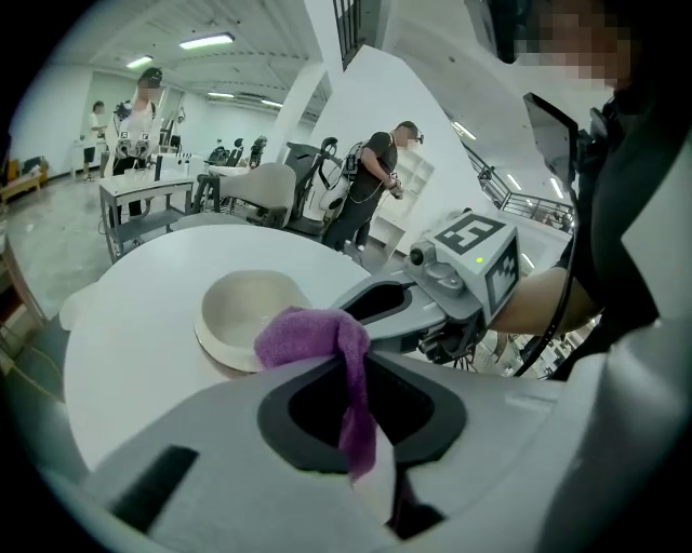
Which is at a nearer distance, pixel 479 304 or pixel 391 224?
pixel 479 304

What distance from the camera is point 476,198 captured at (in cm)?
287.9

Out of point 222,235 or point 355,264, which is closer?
point 222,235

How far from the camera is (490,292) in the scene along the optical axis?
10.6 cm

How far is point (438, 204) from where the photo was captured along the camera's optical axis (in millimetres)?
2917

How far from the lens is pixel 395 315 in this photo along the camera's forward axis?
12.9 cm

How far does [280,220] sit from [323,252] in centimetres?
46.1

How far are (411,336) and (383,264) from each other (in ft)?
8.432

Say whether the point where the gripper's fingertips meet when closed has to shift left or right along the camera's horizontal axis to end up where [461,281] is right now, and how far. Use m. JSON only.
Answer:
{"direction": "right", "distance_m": 0.081}

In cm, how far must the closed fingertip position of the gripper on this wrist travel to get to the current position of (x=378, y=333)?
1.7

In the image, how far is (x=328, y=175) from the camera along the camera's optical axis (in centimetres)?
177.2

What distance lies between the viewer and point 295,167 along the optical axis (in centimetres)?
160.5

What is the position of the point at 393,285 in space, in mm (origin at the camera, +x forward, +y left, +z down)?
(168, -42, 14)

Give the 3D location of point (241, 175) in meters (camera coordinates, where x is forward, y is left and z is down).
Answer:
(0.759, 0.646, -0.566)

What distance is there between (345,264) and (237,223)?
29.83 inches

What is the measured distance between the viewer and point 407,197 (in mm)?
2840

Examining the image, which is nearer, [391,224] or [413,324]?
[413,324]

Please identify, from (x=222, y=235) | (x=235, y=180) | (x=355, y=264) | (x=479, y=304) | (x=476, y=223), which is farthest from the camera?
(x=235, y=180)

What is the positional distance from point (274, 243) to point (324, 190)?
5.922 feet

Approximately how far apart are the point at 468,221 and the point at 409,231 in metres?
3.306

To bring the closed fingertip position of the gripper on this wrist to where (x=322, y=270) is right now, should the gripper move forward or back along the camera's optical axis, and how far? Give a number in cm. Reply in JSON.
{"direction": "forward", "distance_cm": 22.8}

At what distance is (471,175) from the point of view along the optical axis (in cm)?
265.7

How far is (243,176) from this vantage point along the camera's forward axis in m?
0.761

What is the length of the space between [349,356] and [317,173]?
2.042m

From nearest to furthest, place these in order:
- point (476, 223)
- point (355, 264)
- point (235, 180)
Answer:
point (476, 223) < point (355, 264) < point (235, 180)

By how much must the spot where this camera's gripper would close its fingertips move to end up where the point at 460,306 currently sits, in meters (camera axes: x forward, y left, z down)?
(0.004, -0.076, -0.027)

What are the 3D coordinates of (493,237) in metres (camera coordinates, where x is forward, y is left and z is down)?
(0.109, -0.116, -0.030)
